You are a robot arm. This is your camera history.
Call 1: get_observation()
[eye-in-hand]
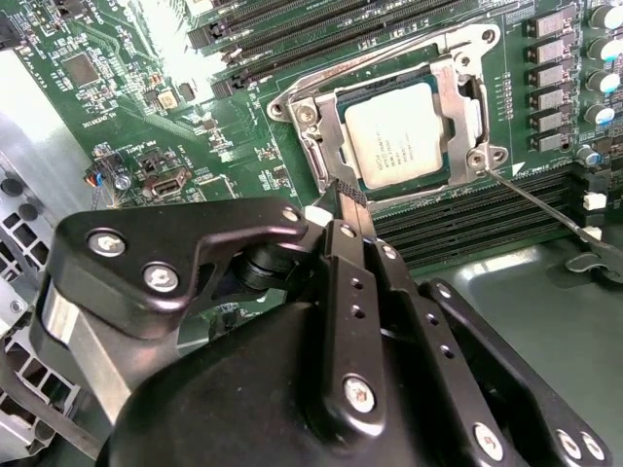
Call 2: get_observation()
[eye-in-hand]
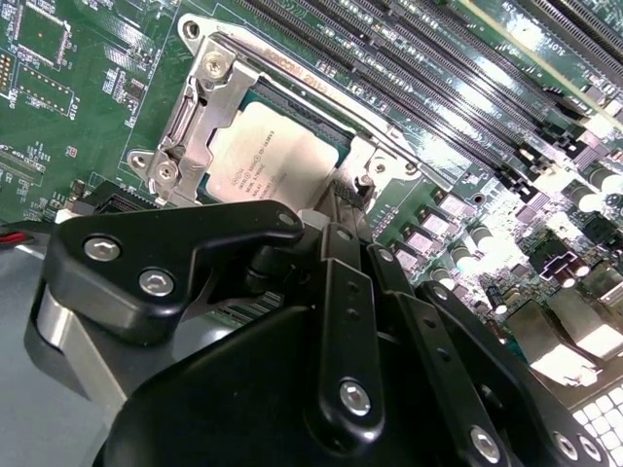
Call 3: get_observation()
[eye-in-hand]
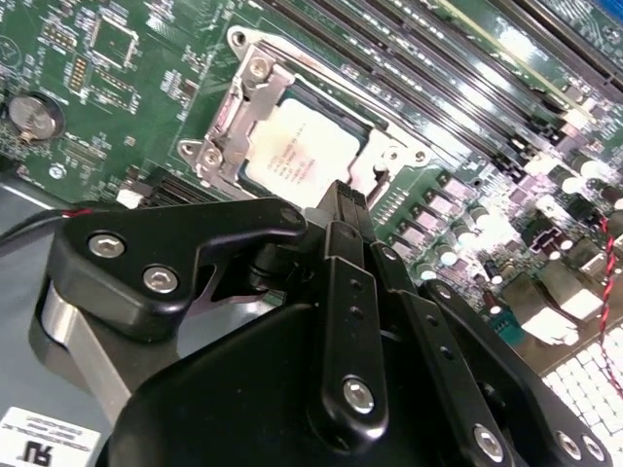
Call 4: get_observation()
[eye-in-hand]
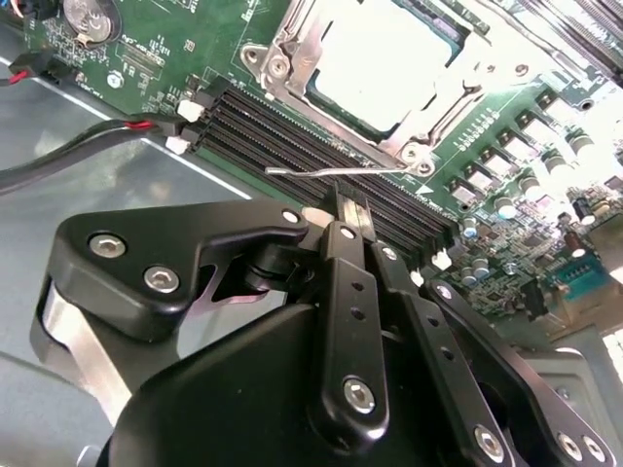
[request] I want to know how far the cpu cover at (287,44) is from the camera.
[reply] 0.153 metres.
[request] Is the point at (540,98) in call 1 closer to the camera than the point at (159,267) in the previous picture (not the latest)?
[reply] Nope.
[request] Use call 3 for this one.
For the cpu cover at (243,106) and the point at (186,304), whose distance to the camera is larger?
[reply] The cpu cover at (243,106).
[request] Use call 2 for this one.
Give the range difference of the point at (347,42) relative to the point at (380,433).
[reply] 0.067 metres.
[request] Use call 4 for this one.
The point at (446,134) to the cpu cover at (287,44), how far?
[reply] 0.077 metres.
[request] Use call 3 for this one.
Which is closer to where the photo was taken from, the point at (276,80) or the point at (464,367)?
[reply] The point at (464,367).
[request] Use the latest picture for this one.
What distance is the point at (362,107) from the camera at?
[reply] 0.162 metres.
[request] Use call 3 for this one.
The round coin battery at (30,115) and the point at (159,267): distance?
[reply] 0.149 metres.
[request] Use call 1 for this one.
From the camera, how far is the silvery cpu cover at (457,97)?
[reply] 0.159 metres.
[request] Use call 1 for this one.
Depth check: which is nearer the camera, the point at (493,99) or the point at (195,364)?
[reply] The point at (195,364).
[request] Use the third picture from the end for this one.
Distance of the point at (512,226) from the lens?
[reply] 0.163 metres.
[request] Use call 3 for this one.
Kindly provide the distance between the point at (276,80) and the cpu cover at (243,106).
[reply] 0.018 metres.
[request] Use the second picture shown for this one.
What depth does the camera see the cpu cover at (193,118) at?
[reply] 0.139 metres.
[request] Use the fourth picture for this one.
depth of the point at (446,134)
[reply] 0.166 metres.
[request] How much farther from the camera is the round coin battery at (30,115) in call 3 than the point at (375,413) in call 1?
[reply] 0.109 metres.
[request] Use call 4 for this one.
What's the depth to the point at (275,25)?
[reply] 0.154 metres.
